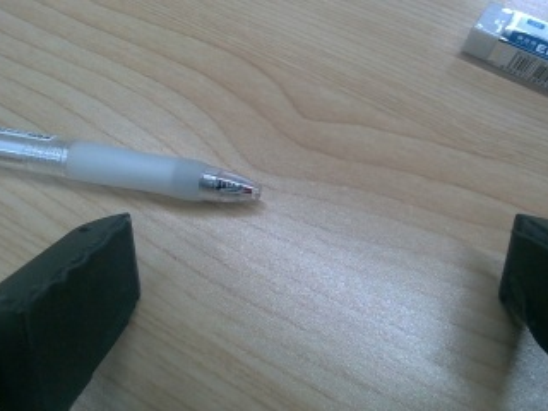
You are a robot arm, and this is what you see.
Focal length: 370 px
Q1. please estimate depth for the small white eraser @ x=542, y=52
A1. 11.7 centimeters

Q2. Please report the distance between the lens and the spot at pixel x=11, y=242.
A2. 10.6 centimeters

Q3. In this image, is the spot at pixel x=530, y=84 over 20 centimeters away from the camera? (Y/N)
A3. N

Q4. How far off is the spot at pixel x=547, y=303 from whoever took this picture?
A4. 7.0 centimeters

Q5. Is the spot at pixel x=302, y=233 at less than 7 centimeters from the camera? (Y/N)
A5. N

